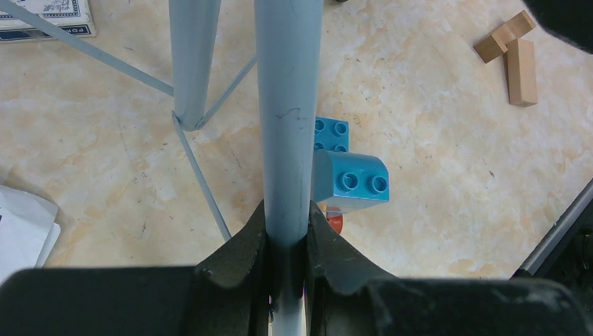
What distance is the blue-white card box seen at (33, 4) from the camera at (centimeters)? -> Looks like 23 centimeters.
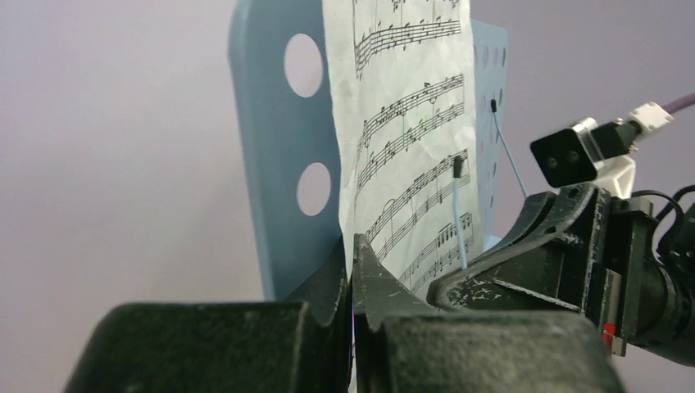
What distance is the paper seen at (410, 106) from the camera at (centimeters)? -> Looks like 17 centimeters.
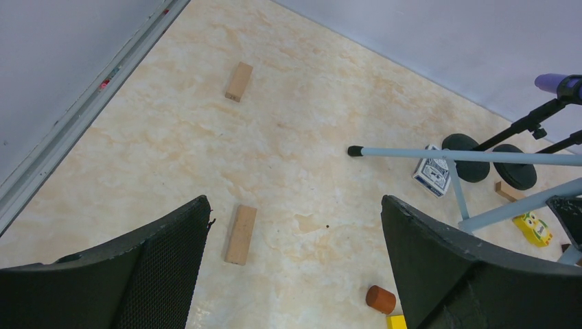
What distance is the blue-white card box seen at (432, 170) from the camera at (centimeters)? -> Looks like 55 centimeters.
